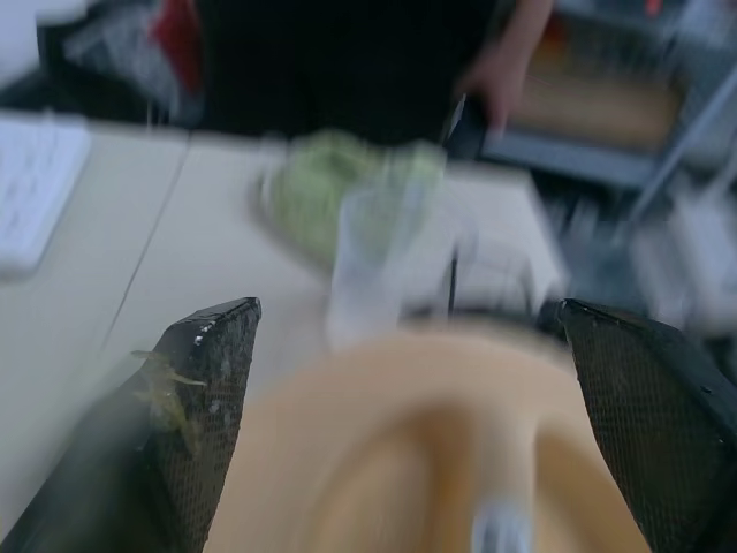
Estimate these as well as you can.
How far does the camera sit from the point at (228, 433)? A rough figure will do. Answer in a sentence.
The camera is separated from the point at (228, 433) by 8 centimeters.

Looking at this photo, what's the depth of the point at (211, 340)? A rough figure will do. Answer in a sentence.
The point at (211, 340) sits 7 centimeters from the camera.

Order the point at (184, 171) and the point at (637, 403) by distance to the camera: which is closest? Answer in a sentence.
Between the point at (184, 171) and the point at (637, 403), the one that comes first in depth is the point at (637, 403).

